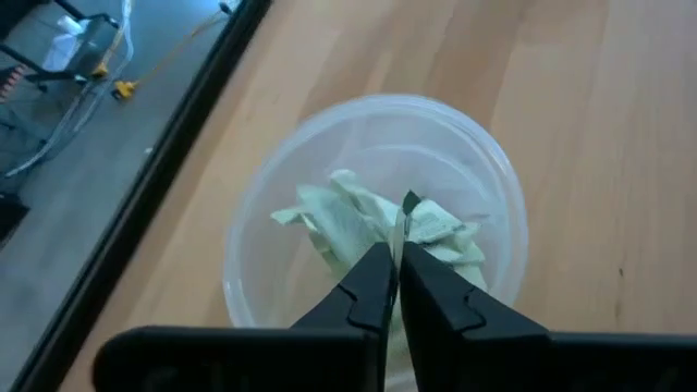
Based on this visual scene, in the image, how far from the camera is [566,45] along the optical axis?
0.685 ft

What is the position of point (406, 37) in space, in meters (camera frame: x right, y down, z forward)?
(0.041, -0.121, 0.262)

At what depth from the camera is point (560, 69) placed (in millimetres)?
203

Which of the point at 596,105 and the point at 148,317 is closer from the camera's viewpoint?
the point at 596,105

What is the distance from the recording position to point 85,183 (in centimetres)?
194.5

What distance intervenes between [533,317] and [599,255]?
0.135 feet

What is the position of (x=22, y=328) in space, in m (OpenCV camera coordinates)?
(-1.512, 0.590, 1.603)

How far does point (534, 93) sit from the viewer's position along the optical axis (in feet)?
0.67

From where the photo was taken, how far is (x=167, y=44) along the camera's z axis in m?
2.29

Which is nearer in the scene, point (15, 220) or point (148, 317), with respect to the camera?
point (148, 317)

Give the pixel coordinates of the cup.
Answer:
(490, 163)

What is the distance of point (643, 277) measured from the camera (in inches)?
5.74

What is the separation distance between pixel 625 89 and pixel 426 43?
12.6cm

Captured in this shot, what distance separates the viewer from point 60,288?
1634 millimetres

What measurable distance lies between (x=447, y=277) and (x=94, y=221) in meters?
2.14

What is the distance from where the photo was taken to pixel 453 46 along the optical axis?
0.24 meters

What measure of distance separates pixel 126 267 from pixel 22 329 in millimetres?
1957

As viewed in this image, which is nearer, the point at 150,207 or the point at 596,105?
the point at 596,105
